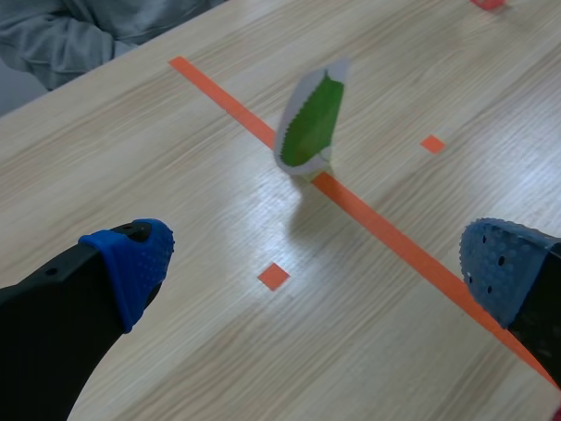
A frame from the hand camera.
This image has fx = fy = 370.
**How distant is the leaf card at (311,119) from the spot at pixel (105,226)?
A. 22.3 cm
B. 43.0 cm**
A

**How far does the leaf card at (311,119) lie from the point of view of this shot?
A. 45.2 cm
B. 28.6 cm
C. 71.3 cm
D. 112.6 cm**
B

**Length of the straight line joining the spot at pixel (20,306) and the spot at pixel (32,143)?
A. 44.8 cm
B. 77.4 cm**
A

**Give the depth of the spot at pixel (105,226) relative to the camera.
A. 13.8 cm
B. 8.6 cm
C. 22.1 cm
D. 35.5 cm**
D

